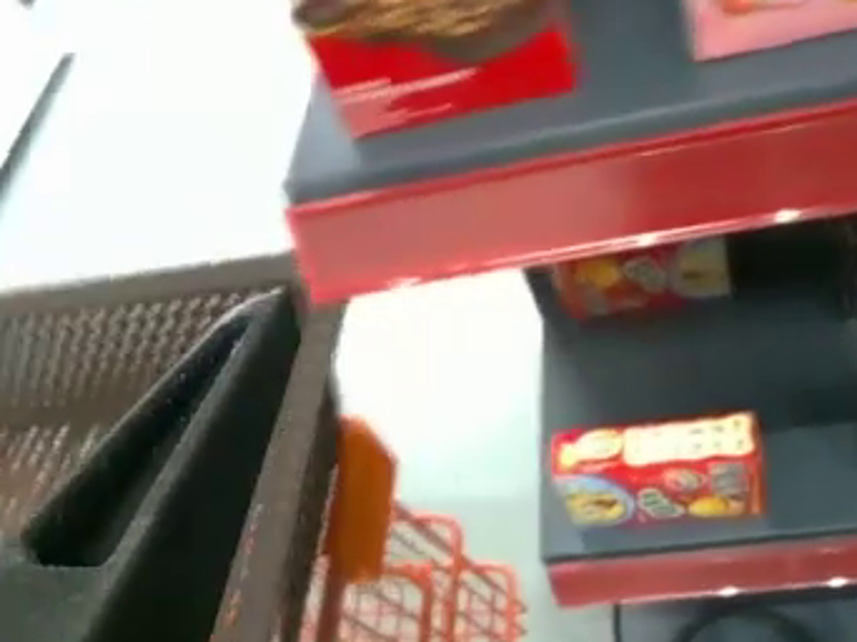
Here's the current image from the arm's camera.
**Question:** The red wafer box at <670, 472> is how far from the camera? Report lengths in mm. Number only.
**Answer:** 617

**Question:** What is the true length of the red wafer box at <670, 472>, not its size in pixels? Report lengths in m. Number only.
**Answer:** 0.158

